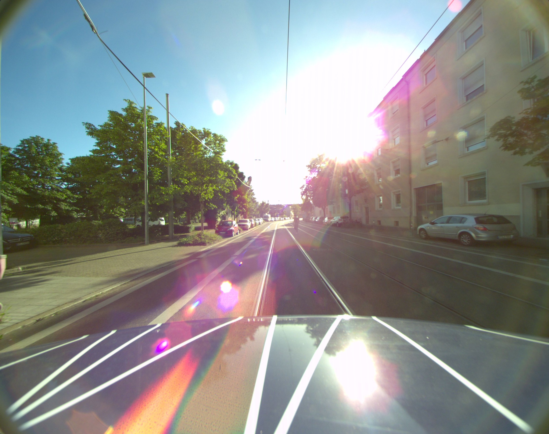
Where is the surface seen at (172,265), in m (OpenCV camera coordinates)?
(-4.01, 1.80, 7.47)

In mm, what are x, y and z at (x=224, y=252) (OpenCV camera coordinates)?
(-2651, 1696, 9948)

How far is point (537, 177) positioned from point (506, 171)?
1.31 metres

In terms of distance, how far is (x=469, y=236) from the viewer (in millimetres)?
8475

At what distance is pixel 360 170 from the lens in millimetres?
27676

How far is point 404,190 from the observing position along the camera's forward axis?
59.7 feet

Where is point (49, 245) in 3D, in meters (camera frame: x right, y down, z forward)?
(-13.20, 1.54, 11.27)

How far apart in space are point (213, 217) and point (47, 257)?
15594 mm

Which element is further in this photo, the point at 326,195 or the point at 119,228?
the point at 326,195

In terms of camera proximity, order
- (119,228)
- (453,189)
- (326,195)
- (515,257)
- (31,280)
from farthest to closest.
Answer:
(326,195) → (453,189) → (119,228) → (515,257) → (31,280)

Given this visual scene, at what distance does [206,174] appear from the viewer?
11967mm

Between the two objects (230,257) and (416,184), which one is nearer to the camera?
(230,257)

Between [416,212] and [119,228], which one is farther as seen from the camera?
[416,212]

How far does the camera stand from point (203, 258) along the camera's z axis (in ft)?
28.3

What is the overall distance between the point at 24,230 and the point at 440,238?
78.9 ft

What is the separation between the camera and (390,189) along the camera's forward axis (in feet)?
67.0

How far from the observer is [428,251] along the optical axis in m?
8.43

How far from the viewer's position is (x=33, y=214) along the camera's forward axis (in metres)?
21.4

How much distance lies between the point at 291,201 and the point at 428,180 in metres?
42.6

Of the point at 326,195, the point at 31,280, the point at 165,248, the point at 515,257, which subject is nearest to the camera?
the point at 31,280

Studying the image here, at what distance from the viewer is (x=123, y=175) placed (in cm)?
1320

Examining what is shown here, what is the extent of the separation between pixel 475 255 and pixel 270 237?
11.8 meters

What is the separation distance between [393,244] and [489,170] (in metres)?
6.85
